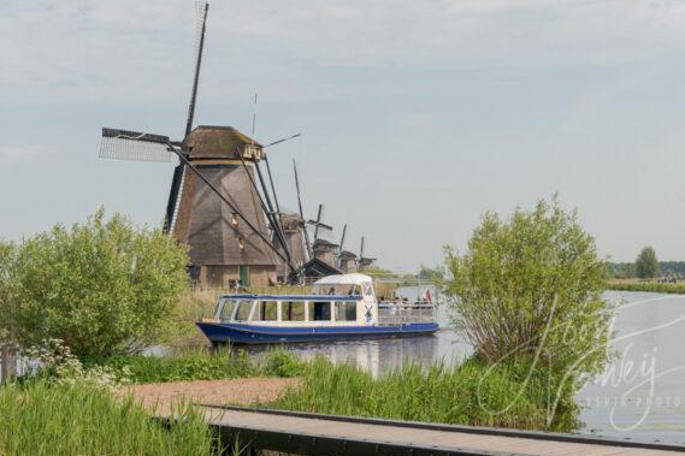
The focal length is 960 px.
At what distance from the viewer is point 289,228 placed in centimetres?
7136

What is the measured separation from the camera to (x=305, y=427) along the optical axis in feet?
38.7

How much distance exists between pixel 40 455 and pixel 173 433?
1519 millimetres

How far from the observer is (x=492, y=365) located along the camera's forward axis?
17234 millimetres

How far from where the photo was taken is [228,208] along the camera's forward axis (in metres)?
53.3

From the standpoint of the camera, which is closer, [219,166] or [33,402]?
[33,402]

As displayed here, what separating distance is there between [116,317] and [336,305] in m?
21.6

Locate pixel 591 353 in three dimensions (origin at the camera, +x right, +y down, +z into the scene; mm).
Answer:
(4606, 2316, 17670)

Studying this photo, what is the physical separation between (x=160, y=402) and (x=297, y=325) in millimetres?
25849

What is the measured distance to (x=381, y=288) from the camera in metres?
67.4

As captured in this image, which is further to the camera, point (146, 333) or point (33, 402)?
point (146, 333)

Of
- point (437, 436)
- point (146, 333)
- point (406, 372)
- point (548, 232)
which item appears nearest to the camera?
point (437, 436)

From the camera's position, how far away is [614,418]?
18.2 meters

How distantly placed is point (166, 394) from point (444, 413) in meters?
5.20

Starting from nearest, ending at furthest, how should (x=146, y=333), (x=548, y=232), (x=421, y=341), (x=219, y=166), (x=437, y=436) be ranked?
(x=437, y=436) < (x=548, y=232) < (x=146, y=333) < (x=421, y=341) < (x=219, y=166)

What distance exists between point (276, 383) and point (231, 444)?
690 cm

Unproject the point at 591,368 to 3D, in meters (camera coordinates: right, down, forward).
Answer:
(4.63, 2.62, 17.78)

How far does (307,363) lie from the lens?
19553 millimetres

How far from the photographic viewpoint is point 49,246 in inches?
843

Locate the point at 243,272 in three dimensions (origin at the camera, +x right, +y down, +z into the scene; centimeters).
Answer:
(-550, 249, 5395)

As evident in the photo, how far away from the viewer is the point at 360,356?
35.3m

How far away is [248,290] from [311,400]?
34.3 metres

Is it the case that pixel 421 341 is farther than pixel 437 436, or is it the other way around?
pixel 421 341
